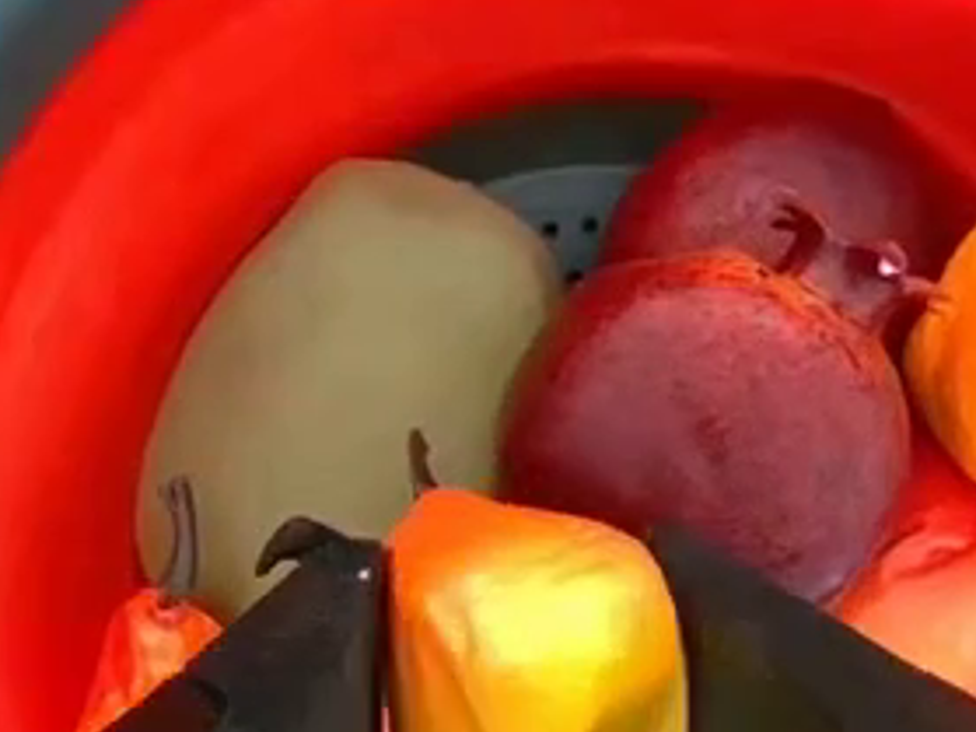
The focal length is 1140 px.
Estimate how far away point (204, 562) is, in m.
0.145
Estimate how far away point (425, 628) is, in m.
0.090
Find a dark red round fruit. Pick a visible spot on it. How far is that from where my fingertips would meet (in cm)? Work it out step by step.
Where the fingertips would meet: pixel (509, 567), depth: about 11.0 cm
Dark red round fruit: pixel (711, 408), depth: about 11.1 cm
Ahead = object depth - fingertip depth = 11.1 - 11.0 = 0.1 cm
Right of the fingertips: about 2.0 cm
Down from the fingertips: about -1.5 cm
Total distance = sqrt(ahead^2 + right^2 + down^2) = sqrt(0.1^2 + 2.0^2 + (-1.5)^2) = 2.5 cm
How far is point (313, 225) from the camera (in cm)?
14.5
